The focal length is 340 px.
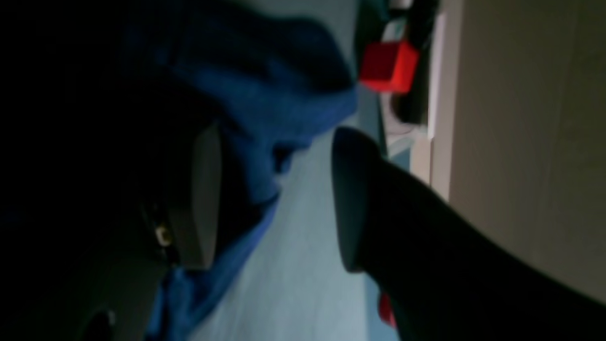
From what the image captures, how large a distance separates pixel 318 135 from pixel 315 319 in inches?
6.22

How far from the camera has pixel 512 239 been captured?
438 millimetres

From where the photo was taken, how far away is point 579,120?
356 millimetres

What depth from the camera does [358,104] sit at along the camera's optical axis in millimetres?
266

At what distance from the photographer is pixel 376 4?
0.851 feet

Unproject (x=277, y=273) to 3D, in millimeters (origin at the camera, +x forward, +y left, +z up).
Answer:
(234, 18, -72)

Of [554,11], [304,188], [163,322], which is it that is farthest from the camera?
[554,11]

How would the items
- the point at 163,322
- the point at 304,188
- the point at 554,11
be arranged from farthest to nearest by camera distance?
1. the point at 554,11
2. the point at 304,188
3. the point at 163,322

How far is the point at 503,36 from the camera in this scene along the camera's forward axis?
0.367m

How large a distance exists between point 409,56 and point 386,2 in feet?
0.162

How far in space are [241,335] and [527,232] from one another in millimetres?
369

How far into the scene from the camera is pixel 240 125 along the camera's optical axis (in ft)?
0.547

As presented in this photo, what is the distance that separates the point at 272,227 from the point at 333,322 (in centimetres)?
14.0

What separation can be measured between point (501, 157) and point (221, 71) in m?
0.373

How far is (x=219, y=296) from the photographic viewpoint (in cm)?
19.3

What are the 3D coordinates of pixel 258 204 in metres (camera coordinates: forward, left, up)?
(0.183, 0.025, -0.018)

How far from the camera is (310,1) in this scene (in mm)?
204

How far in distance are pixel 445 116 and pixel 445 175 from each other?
0.262ft

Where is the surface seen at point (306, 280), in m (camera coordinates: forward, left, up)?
(0.263, -0.002, -0.085)

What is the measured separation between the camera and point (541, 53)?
1.162ft

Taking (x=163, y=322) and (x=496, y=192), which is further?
(x=496, y=192)

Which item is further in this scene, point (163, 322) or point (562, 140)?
point (562, 140)

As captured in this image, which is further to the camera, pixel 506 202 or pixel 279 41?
pixel 506 202
